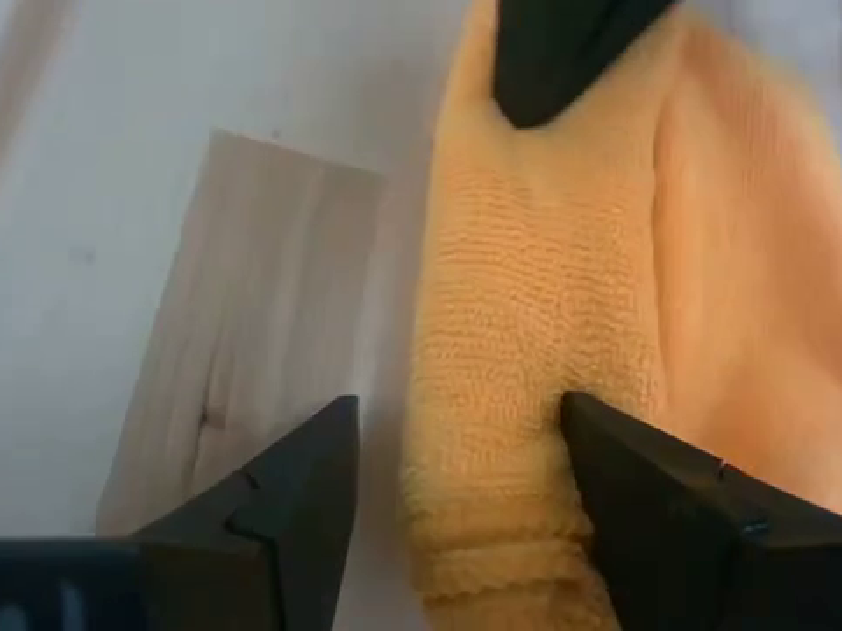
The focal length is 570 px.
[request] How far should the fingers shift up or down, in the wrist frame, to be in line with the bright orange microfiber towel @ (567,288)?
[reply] About 2.1 centimeters up.
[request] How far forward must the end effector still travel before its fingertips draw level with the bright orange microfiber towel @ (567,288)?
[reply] 1.4 centimeters in the pointing direction.
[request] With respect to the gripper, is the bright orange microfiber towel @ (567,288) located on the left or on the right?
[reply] Right for the bright orange microfiber towel @ (567,288).
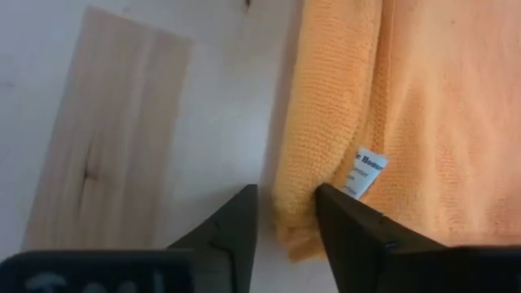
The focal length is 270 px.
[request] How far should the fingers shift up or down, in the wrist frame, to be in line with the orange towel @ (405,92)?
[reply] About 3.8 centimeters up.
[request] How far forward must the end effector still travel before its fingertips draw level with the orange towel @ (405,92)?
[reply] 2.1 centimeters in the pointing direction.
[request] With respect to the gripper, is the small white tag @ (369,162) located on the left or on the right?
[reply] Right for the small white tag @ (369,162).
